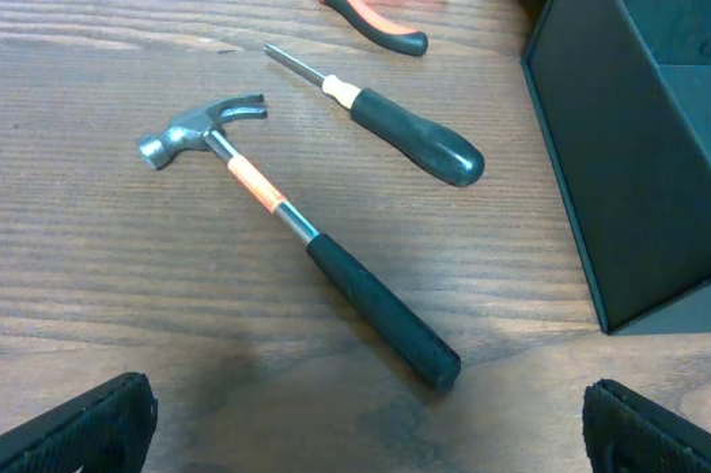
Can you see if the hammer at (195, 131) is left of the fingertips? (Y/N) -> Y
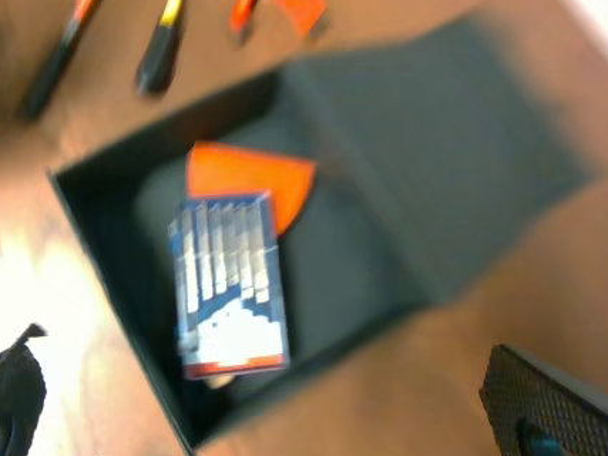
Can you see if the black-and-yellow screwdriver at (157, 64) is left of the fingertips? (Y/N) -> Y
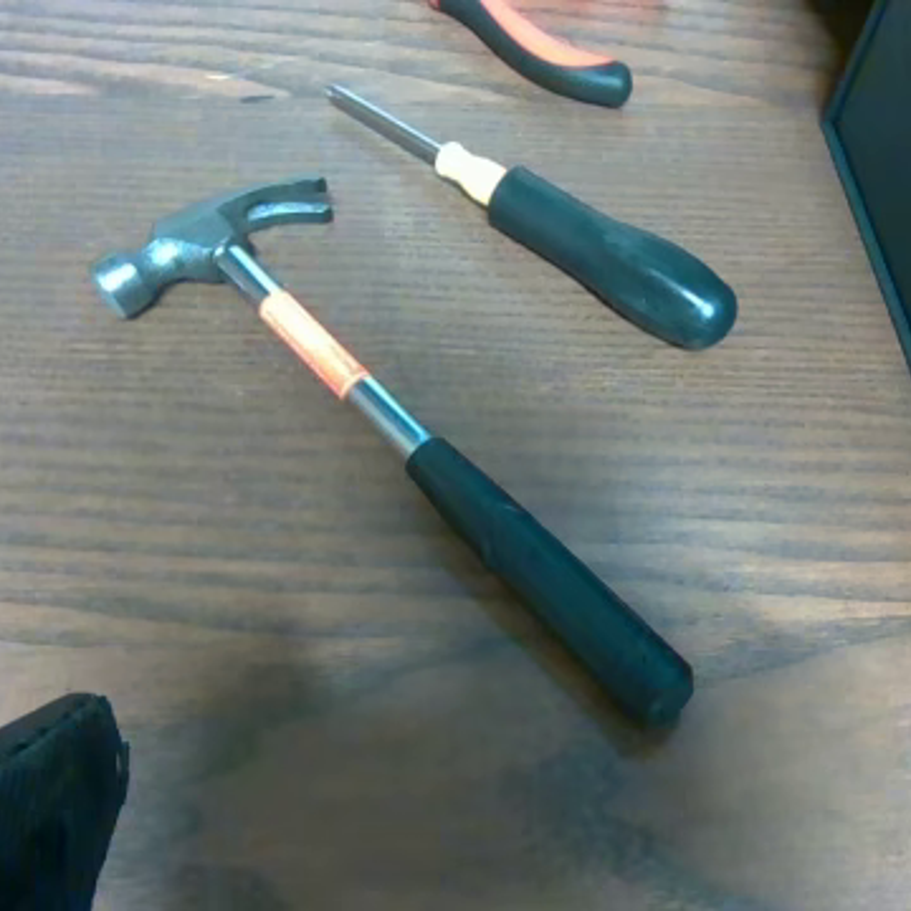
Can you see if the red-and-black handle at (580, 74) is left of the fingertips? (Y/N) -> N
